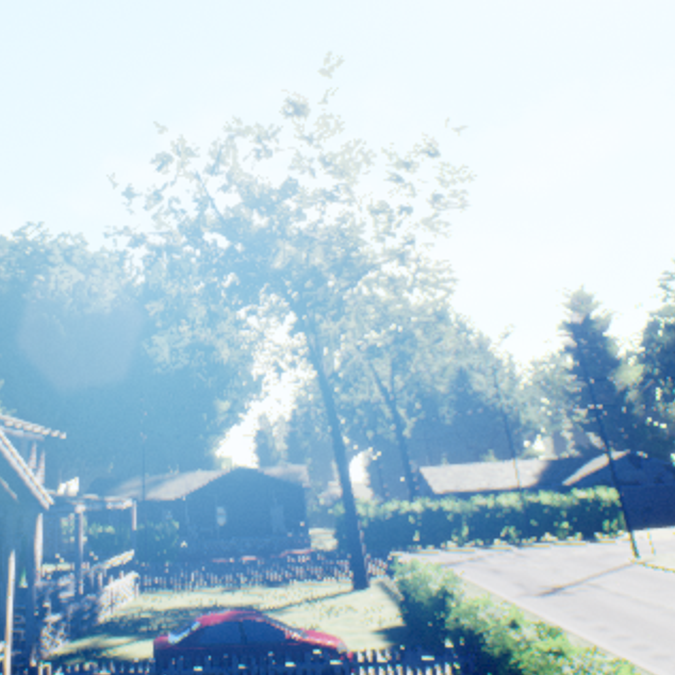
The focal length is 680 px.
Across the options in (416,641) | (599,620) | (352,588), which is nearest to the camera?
(416,641)

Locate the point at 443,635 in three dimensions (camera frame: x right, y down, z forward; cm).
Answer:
(263, 811, 2225)

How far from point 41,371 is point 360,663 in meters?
66.1

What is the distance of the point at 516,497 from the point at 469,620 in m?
41.4

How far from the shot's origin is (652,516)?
218 feet

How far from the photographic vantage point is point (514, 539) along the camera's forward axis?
56717 mm

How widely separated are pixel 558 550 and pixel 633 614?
22.3 meters

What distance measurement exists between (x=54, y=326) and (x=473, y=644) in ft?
219

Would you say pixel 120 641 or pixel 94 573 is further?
pixel 94 573

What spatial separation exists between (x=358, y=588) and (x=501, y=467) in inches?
1654

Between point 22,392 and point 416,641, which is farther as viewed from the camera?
point 22,392

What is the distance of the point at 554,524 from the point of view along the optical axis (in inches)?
2246

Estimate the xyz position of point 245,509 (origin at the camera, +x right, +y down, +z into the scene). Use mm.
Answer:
(-8996, 15189, 65760)

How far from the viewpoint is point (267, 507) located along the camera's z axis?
216ft

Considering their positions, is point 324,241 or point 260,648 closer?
point 260,648

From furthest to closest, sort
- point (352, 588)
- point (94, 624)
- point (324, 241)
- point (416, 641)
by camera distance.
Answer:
point (352, 588) > point (324, 241) > point (94, 624) > point (416, 641)

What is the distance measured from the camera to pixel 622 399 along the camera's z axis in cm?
8606

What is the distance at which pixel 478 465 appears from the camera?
7549 cm

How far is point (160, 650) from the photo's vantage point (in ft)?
57.8

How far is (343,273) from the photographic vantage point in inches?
1276

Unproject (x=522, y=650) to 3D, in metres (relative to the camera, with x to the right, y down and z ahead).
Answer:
(2.83, 4.99, 13.39)

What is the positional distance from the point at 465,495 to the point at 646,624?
151ft

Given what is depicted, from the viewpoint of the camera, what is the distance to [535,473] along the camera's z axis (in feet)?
238
